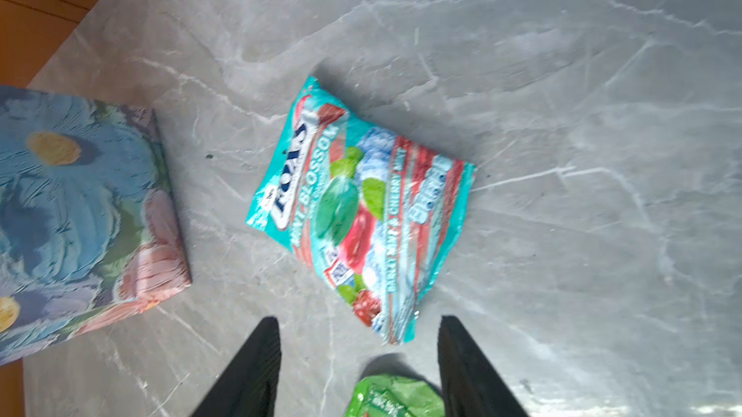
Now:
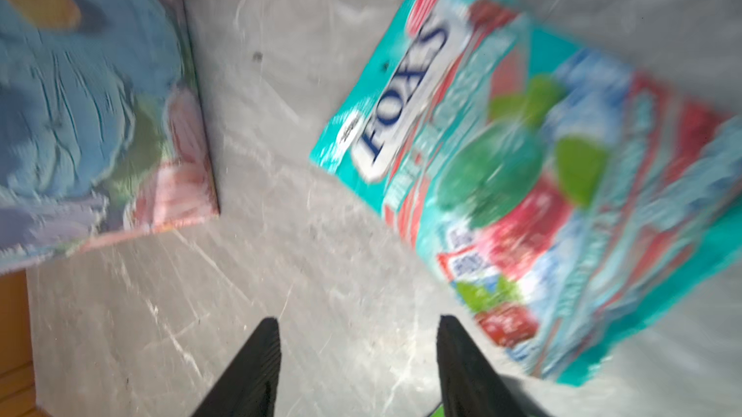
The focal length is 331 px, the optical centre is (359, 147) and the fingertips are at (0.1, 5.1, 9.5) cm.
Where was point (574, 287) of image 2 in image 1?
[391, 270]
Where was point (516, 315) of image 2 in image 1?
[367, 298]
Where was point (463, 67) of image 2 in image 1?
[315, 147]
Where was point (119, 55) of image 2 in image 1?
[108, 173]
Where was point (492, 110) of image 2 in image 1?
[331, 171]
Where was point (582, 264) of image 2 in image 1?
[388, 254]
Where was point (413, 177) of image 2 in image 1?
[302, 221]
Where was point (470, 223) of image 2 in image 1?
[333, 243]
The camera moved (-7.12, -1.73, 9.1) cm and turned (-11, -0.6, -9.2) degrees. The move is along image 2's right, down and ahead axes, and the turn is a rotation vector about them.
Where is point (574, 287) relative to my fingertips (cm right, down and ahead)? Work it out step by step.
Same point in image 1: (391, 270)
Lens distortion: small
Corrected for the turn = (391, 270) rotated by (11, 0.6, 9.2) degrees = (379, 206)
Disparity in x = 379 − 574 = -195 px
Pixels from centre = 379 − 359 = 20 px
Depth = (focal length × move right − pixels from centre × move ahead) ÷ disparity = (331 × (-7.12) − 20 × 9.1) ÷ (-195) = (-2356.72 − 182) ÷ (-195) = -2538.72 ÷ (-195) = 13.0 cm
Right of the camera ≈ 8.5 cm
Down from the camera ≈ 5.2 cm
From the fingertips = (right, down, depth) − fingertips = (8.5, 5.2, 13.0) − (0.1, 5.1, 9.5) = (8.4, 0.1, 3.5) cm
Between the fingers? no
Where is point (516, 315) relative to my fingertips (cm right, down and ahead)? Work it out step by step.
Same point in image 1: (367, 298)
Lens distortion: small
Corrected for the turn = (367, 298) rotated by (11, 0.6, 9.2) degrees = (352, 226)
Disparity in x = 352 − 516 = -164 px
Pixels from centre = 352 − 359 = -7 px
Depth = (focal length × move right − pixels from centre × move ahead) ÷ disparity = (331 × (-7.12) − (-7) × 9.1) ÷ (-164) = (-2356.72 − (-63.7)) ÷ (-164) = -2293.02 ÷ (-164) = 14.0 cm
Right of the camera ≈ 6.7 cm
Down from the camera ≈ 6.7 cm
From the fingertips = (right, down, depth) − fingertips = (6.7, 6.7, 14.0) − (0.1, 5.1, 9.5) = (6.6, 1.6, 4.5) cm
Between the fingers? no
